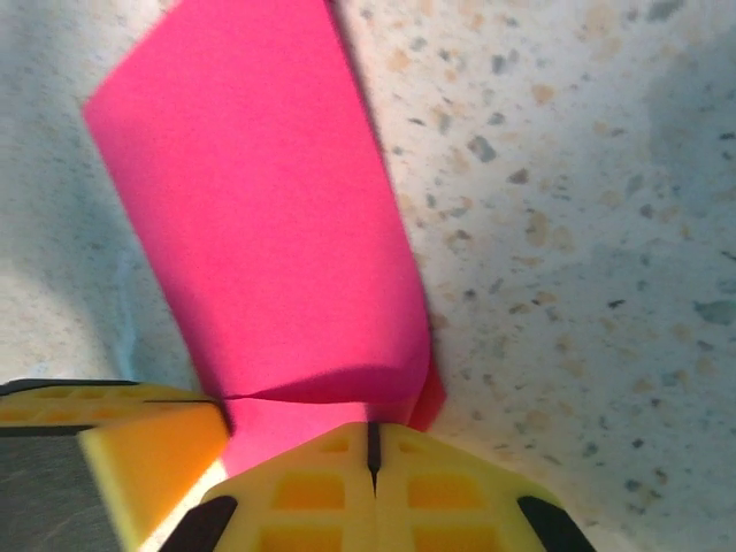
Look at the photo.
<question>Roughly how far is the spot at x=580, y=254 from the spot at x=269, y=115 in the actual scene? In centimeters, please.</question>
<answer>7.0</answer>
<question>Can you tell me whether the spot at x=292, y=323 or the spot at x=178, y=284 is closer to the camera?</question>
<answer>spot at x=292, y=323</answer>
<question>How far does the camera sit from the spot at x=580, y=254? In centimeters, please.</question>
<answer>6.8</answer>
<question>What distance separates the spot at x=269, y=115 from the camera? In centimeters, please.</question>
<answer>9.9</answer>
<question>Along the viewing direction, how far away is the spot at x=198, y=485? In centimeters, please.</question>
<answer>17.1</answer>
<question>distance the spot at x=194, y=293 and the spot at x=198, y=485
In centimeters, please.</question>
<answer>8.3</answer>
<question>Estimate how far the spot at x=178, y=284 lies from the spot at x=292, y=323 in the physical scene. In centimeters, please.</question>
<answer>5.1</answer>
